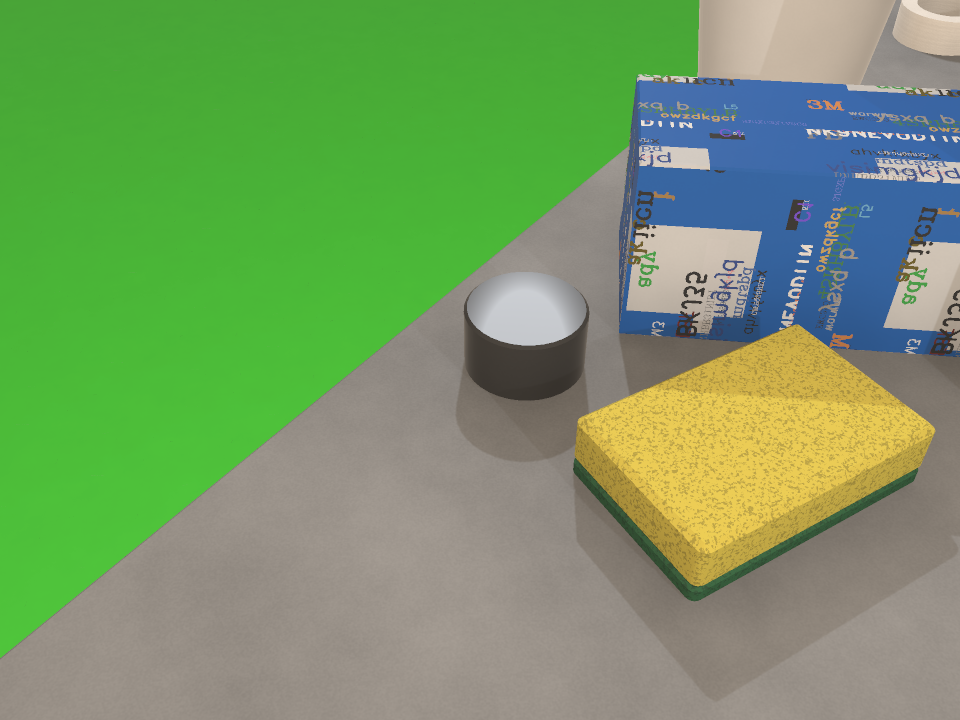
Which sits further from the lens, pixel (506,337) or pixel (921,688)?
Answer:
pixel (506,337)
Which sits further from the lens, the cylinder at (525,335) or pixel (43,639)?
Answer:
cylinder at (525,335)
Which sits further from the lens, pixel (372,167) or pixel (259,465)?
Answer:
pixel (372,167)
Which sits further from the lens, the sponge at (747,457) or pixel (640,293)?
Answer:
pixel (640,293)
From this vantage point, how far off is pixel (516,173)? Use cm.
Answer:
226.2
